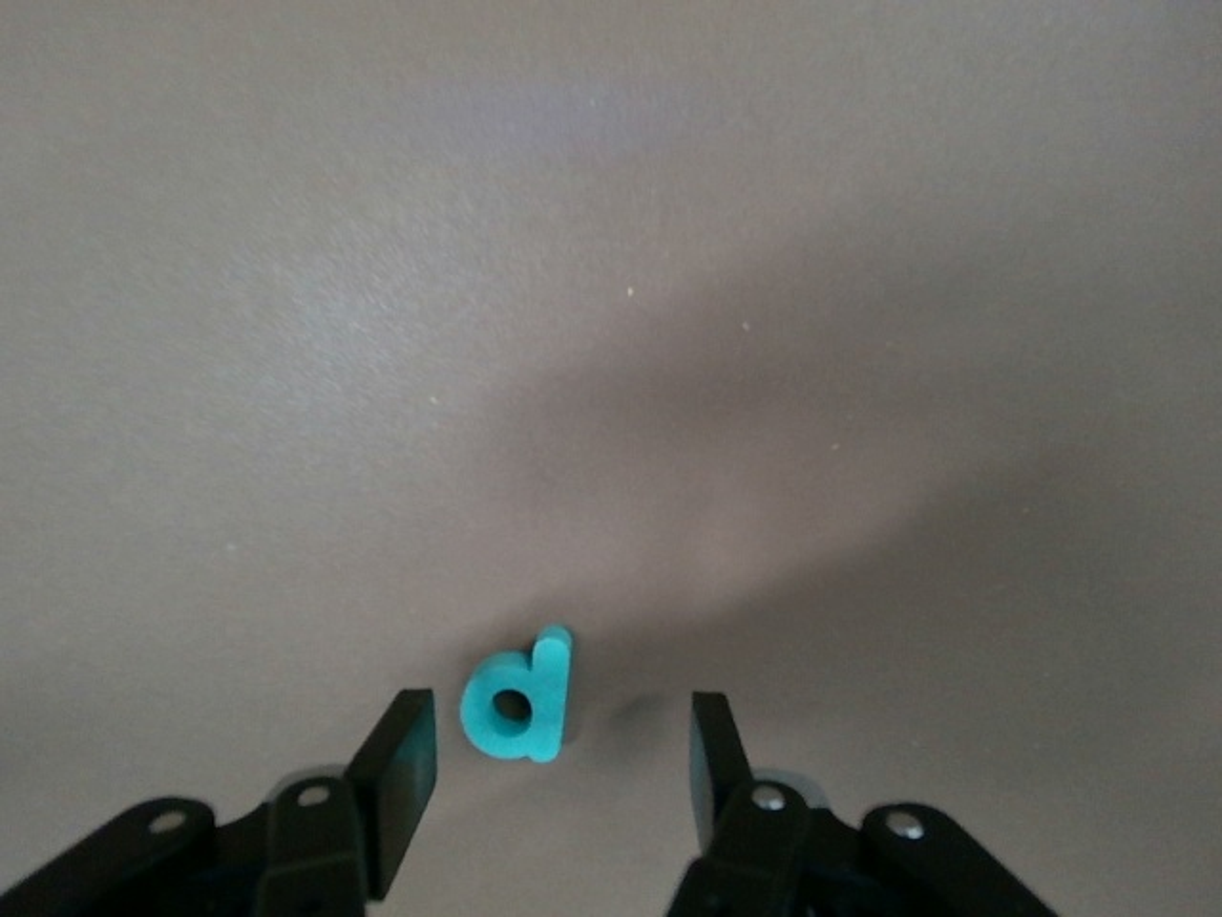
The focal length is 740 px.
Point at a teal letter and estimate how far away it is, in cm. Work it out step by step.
Pixel: (531, 736)
Opposite edges: (466, 685), (565, 696)
Apparent span = sqrt((565 - 466)**2 + (696 - 685)**2) = 100 px
Real span ~ 2.3 cm
Distance = focal length * real span / apparent span = 740 * 2.3 / 100 = 17.0 cm
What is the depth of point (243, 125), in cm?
16.3
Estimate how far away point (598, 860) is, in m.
0.187
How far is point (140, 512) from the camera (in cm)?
17.8
